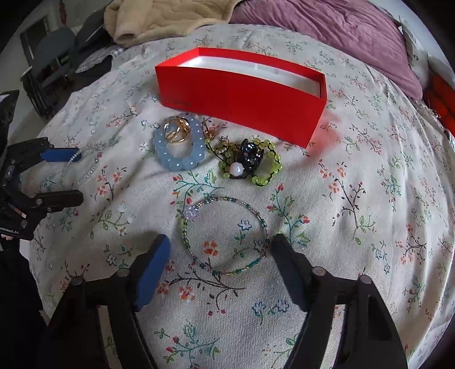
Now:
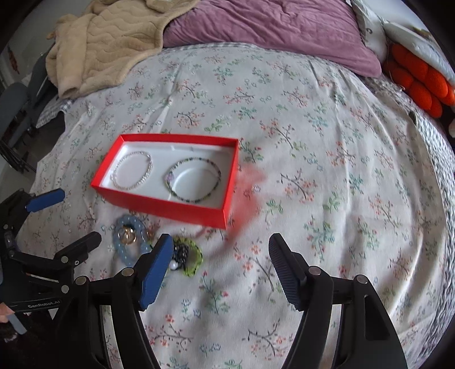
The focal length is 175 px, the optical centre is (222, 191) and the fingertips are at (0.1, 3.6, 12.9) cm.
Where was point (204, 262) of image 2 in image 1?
[281, 171]
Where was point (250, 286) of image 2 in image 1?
[334, 216]
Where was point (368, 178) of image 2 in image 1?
[417, 161]
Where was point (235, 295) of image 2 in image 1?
[317, 224]
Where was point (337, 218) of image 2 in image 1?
[400, 177]
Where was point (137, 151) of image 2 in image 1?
[214, 63]
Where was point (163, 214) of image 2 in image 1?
[233, 118]
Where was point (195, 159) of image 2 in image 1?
[280, 80]
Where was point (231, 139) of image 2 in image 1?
[318, 73]
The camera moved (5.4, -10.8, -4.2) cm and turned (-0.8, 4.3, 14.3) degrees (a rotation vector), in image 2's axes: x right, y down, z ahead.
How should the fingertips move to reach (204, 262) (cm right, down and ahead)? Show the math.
Same point in image 1: (281, 171)
Lens distortion: small
With the camera's turn undone = (281, 171) rotated by (0.8, -4.3, -14.3) degrees = (260, 157)
Disparity in y = 157 − 262 = -105 px
Pixels from centre = 157 − 191 = -34 px
Depth = (focal length × move down − pixels from centre × move ahead) ÷ disparity = (175 × (-10.8) − (-34) × (-4.2)) ÷ (-105) = (-1890 − 142.8) ÷ (-105) = -2032.8 ÷ (-105) = 19.4 cm
Right of the camera ≈ -2.2 cm
Down from the camera ≈ 8.3 cm
Offset = (right, down, depth) − fingertips = (-2.2, 8.3, 19.4) − (0.1, 3.6, 12.9) = (-2.3, 4.7, 6.5) cm
Is that point where the fingertips would close? no
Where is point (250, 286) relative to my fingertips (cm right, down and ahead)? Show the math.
Same point in image 1: (334, 216)
Lens distortion: too large to triangulate
Depth ≈ 16.9 cm
Right of the camera ≈ 3.0 cm
Down from the camera ≈ 10.3 cm
Offset = (right, down, depth) − fingertips = (3.0, 10.3, 16.9) − (0.1, 3.6, 12.9) = (2.9, 6.7, 4.0) cm
Is that point where the fingertips would close? no
